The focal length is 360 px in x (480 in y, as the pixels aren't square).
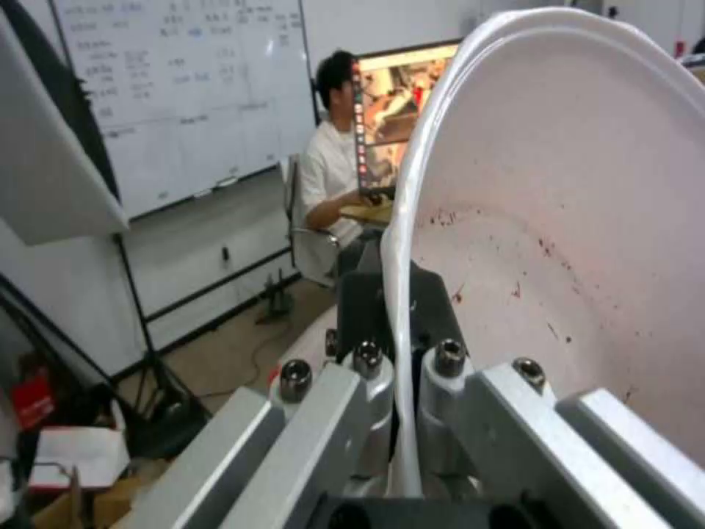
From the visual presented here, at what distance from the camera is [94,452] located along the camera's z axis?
4.464 feet

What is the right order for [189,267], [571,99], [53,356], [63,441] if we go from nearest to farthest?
[571,99]
[63,441]
[53,356]
[189,267]

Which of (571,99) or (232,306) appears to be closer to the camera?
(571,99)

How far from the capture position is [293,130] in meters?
2.85

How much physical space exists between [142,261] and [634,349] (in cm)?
266.9

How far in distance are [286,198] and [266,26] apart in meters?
1.16

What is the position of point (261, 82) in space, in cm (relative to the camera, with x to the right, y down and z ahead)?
(-65.9, -101.1, 260.3)

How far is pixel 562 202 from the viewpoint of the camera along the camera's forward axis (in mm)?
223

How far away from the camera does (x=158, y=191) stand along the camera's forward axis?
222.3cm

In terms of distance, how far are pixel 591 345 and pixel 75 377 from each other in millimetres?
2625

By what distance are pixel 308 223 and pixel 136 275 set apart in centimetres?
133.6

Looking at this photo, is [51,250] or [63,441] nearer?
[63,441]

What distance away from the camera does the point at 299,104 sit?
2850mm

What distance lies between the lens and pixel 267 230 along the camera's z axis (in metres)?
2.99

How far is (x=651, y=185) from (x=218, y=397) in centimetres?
225.7

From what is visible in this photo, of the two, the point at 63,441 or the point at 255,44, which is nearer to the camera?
the point at 63,441

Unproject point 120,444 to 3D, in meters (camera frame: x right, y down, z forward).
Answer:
(-0.934, 0.539, 1.435)

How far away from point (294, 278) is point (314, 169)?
148.3cm

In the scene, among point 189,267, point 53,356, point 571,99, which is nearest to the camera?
point 571,99

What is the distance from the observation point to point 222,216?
270.1cm

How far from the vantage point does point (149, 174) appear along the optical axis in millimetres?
2184

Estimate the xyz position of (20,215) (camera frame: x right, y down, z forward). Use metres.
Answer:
(-1.234, -0.145, 1.323)

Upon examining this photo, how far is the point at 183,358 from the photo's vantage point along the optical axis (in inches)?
100.14
